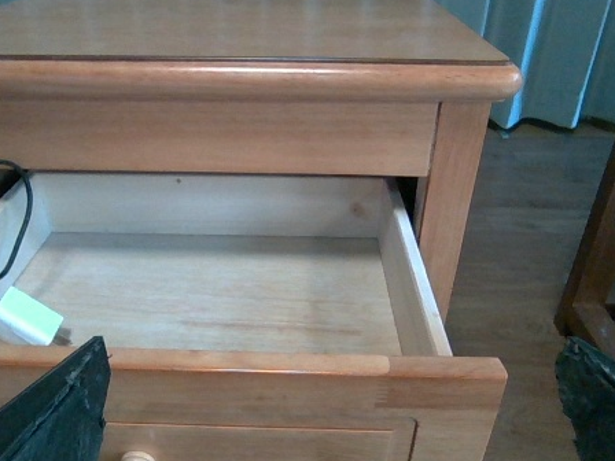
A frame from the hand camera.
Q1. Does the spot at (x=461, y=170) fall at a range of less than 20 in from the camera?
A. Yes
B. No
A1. A

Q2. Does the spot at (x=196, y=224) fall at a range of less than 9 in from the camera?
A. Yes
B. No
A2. B

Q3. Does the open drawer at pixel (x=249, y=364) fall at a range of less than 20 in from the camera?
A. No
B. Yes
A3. B

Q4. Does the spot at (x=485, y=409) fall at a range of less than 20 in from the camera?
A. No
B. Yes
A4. B

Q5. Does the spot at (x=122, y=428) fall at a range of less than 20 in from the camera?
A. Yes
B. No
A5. A

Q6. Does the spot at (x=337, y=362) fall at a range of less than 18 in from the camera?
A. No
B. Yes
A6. B

